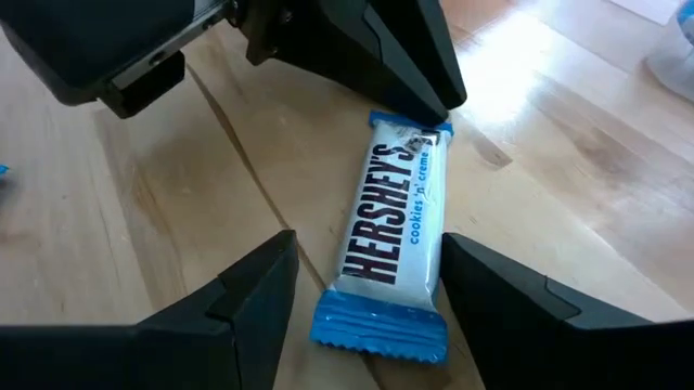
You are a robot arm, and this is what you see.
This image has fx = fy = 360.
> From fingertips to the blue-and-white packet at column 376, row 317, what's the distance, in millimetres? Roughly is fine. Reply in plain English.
22 millimeters.
